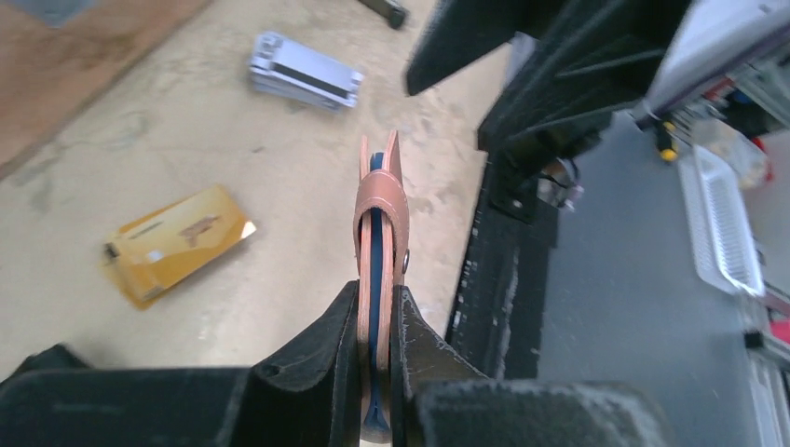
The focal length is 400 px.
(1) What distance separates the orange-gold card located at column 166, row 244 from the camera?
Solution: 0.312m
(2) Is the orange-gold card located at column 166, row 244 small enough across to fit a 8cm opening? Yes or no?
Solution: Yes
